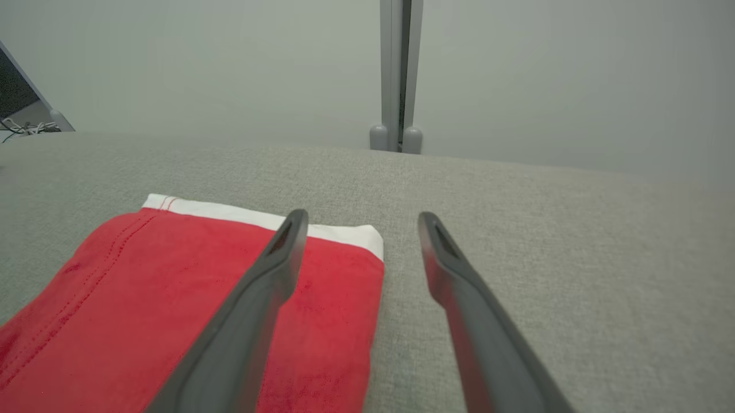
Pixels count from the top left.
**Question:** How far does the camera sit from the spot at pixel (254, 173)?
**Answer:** 28.0 cm

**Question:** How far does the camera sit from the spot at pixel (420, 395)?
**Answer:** 13.4 cm

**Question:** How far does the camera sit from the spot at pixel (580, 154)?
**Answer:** 50.8 cm

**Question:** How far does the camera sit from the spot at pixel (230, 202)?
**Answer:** 24.4 cm

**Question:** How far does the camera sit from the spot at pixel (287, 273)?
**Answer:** 8.1 cm

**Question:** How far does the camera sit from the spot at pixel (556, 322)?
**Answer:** 15.7 cm

